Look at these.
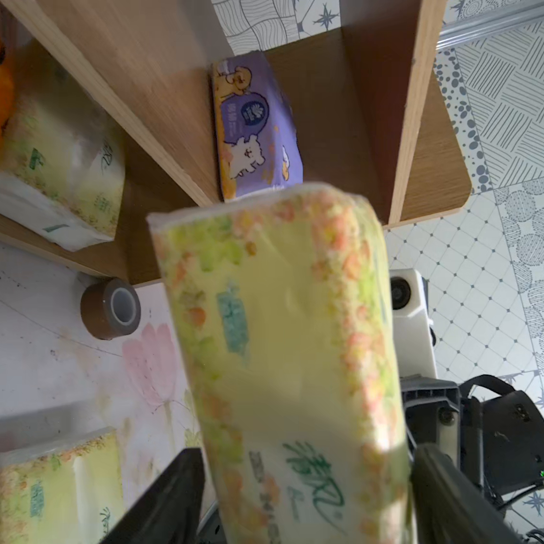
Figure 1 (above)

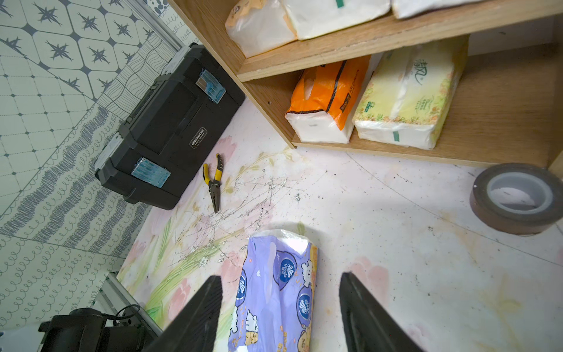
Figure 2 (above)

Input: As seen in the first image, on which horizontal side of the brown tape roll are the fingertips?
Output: Right.
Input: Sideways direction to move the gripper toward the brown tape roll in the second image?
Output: Right.
